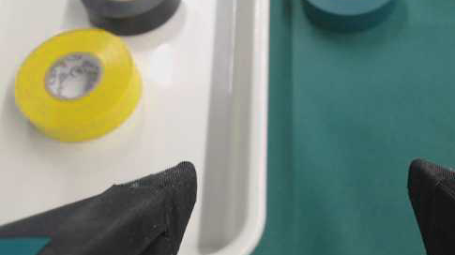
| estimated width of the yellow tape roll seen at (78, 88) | 73 mm. |
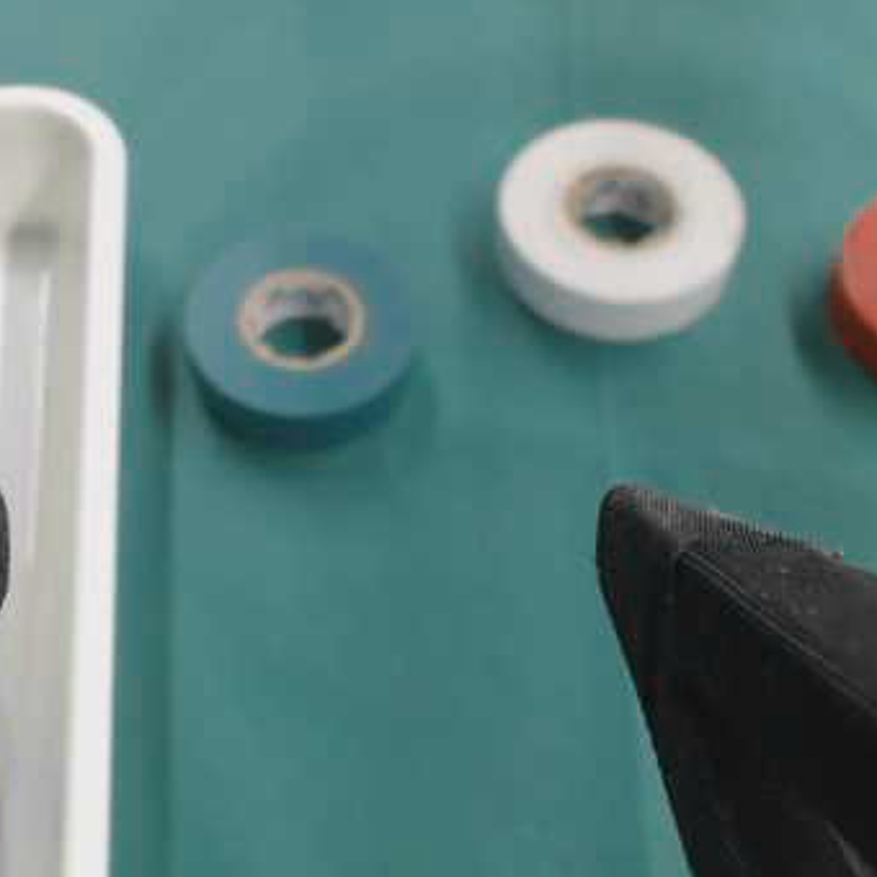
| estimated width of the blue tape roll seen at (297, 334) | 68 mm. |
